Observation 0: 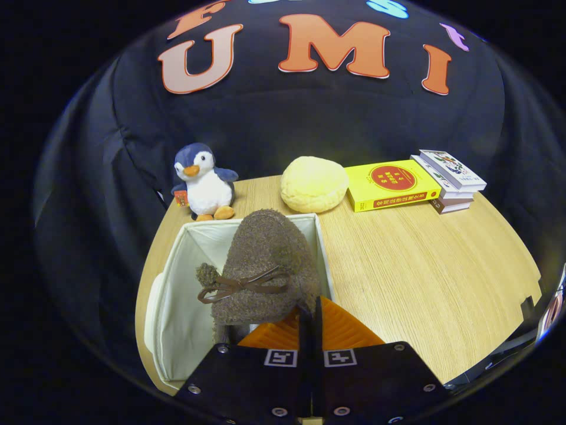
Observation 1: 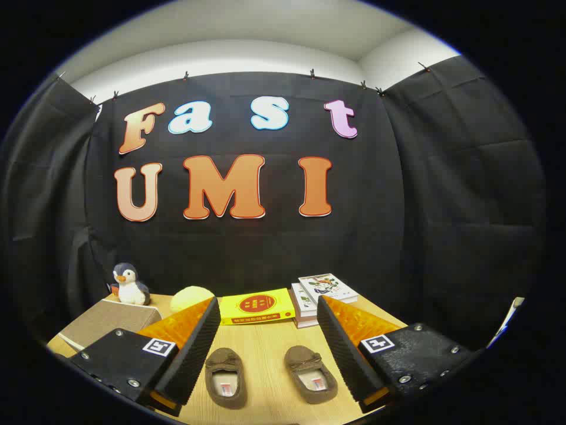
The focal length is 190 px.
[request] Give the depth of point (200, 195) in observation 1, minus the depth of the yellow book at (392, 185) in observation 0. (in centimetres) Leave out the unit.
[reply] 34.9
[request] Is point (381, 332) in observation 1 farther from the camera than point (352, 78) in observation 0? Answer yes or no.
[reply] no
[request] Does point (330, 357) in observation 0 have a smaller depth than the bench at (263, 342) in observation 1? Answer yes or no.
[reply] yes
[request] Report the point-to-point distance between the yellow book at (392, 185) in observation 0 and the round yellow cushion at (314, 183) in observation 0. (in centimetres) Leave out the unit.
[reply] 23.0
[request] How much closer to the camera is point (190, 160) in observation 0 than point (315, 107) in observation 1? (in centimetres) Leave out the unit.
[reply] 50.1
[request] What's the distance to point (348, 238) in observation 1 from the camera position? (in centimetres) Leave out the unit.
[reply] 95.0
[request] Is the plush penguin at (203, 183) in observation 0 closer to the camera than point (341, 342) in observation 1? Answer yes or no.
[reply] no
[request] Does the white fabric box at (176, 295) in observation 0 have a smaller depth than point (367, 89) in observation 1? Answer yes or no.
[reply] yes
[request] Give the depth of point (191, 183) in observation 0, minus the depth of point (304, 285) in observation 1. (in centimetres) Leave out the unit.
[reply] -26.2
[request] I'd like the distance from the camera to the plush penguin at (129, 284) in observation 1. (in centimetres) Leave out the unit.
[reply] 51.2
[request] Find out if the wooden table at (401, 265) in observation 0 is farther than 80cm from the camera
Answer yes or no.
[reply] no
